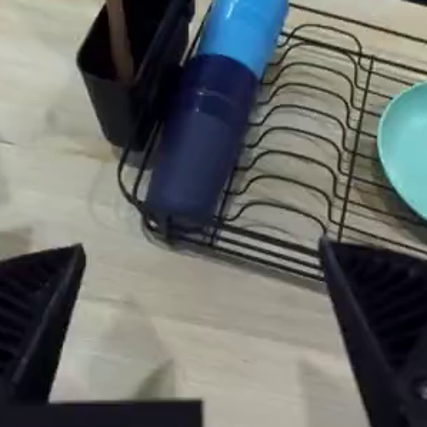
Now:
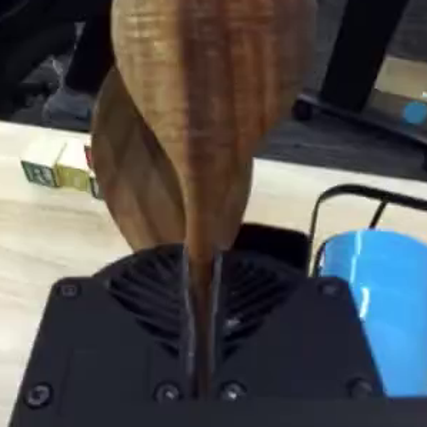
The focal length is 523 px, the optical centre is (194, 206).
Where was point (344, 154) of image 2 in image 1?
hidden
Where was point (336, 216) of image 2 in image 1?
out of view
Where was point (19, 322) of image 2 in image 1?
[16, 41]
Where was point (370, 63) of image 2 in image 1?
out of view
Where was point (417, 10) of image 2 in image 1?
out of view
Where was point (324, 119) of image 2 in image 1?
out of view
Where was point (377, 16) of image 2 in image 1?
out of view
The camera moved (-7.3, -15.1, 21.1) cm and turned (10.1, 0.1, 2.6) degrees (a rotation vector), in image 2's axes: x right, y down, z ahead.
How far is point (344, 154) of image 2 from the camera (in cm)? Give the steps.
Same point in image 1: hidden, so can't triangulate
Depth by eye ≈ 166.9 cm
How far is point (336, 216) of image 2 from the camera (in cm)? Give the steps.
Same point in image 1: out of view, so can't triangulate
Depth by eye ≈ 44.3 cm
